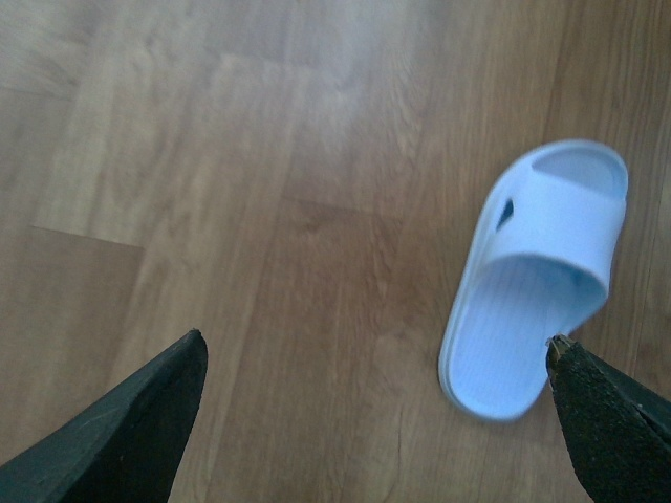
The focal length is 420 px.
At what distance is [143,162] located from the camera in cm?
38.4

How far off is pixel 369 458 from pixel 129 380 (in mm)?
311

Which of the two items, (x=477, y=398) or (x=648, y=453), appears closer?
(x=648, y=453)

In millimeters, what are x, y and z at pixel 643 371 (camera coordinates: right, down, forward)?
(256, 95, 344)

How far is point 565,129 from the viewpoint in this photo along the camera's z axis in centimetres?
37.2

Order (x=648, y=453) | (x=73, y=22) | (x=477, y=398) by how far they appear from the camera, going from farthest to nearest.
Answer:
1. (x=73, y=22)
2. (x=477, y=398)
3. (x=648, y=453)

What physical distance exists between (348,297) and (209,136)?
19.4cm

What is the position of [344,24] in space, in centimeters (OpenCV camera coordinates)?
(0.9, -21.9, 39.3)

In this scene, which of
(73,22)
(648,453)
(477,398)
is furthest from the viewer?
(73,22)

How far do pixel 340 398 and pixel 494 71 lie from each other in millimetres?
324

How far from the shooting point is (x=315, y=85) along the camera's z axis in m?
0.386

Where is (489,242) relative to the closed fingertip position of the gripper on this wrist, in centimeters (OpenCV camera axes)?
(11.5, -3.3, 23.3)

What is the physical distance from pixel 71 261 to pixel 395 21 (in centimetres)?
37.2

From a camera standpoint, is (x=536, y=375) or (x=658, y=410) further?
(x=536, y=375)

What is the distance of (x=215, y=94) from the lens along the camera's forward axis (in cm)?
38.9

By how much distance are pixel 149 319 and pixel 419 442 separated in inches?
10.01

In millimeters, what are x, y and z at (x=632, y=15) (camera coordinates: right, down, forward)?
(275, -223, 384)

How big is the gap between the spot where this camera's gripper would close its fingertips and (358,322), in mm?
261

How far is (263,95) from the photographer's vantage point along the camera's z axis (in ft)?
1.269

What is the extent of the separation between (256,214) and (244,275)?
0.180 feet

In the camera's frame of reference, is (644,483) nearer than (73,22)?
Yes

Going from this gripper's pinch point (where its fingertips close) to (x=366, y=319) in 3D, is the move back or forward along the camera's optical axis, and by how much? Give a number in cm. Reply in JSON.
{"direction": "forward", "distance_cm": 25.9}

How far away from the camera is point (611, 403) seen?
7.7 cm

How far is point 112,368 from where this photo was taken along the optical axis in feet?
1.186

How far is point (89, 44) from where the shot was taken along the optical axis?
40.2 centimetres

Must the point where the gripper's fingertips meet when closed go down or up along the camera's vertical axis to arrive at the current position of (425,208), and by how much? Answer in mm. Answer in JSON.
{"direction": "up", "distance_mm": 64}

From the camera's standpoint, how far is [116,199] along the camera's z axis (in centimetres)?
38.0
